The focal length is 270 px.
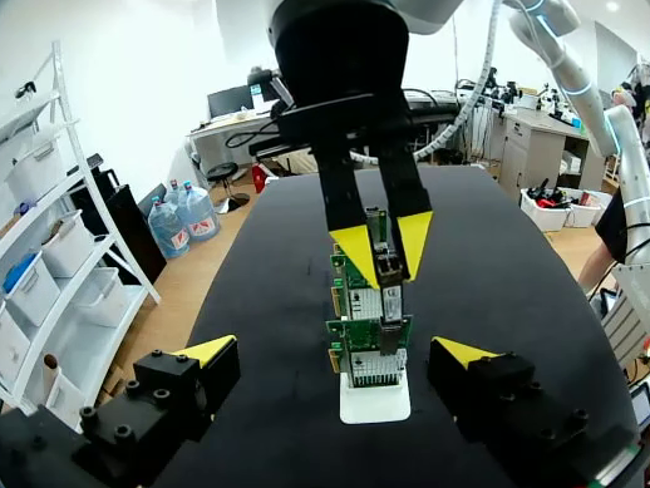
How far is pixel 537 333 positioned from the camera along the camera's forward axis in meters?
0.276

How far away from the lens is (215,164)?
294.7cm

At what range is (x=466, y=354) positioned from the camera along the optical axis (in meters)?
0.084

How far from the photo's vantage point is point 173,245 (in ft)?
5.920

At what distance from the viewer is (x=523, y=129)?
1.390 meters

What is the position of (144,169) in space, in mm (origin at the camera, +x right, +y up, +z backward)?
(-1574, 643, -1849)

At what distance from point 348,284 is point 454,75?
3147 millimetres

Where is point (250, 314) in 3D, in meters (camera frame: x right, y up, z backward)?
(-0.119, -0.111, -0.398)

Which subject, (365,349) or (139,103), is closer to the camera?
(365,349)

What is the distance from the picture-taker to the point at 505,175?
71.88 inches

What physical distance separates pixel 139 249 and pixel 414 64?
312.6 centimetres

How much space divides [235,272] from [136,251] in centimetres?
151.5

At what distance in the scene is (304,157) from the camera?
5.796 ft

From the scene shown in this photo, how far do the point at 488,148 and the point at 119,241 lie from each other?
10.093 ft

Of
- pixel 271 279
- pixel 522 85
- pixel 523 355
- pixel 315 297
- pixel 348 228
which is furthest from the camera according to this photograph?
pixel 522 85

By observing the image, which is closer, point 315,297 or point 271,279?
point 315,297

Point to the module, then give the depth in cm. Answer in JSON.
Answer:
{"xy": [383, 264], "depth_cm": 17.2}

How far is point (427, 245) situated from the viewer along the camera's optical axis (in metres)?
0.470
